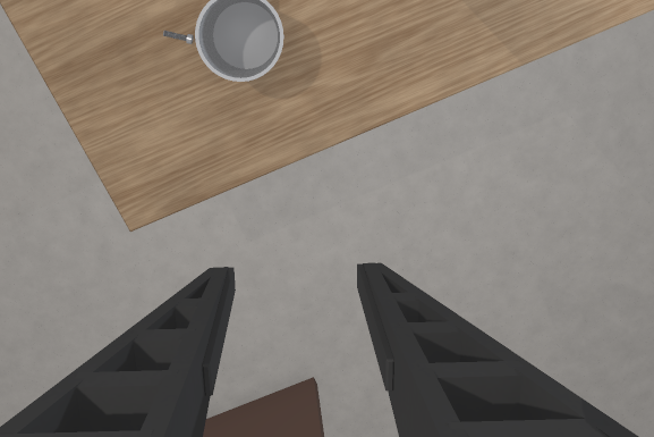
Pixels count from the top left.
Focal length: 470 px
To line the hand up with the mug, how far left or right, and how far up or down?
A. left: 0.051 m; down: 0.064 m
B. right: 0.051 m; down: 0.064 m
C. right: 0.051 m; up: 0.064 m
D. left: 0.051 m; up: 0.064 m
D. left: 0.051 m; up: 0.064 m
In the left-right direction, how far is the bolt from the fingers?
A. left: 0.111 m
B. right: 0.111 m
A. left: 0.111 m
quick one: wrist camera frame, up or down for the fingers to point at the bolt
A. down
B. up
B. up
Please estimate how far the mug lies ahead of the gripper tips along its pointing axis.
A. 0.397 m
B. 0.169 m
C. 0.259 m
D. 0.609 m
A. 0.397 m
